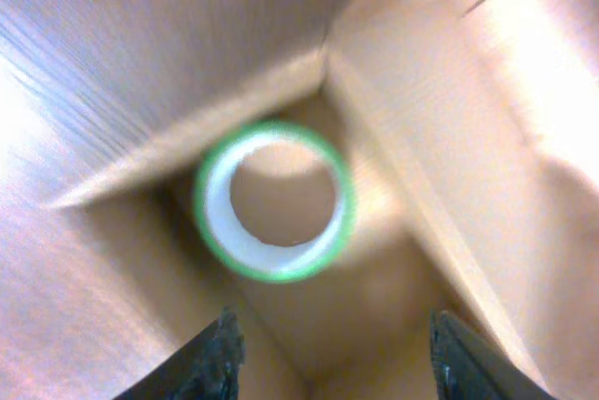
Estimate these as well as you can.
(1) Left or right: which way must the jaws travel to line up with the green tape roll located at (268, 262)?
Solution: I'd say left.
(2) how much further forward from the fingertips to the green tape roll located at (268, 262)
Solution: Estimated 114 mm.
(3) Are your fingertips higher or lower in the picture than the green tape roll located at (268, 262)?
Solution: The fingertips are lower in the picture.
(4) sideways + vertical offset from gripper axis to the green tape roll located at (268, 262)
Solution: The gripper should go 44 mm to the left and 57 mm down.
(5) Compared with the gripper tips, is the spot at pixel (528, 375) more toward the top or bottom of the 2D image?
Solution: The spot at pixel (528, 375) is closer to the bottom edge than the gripper tips.
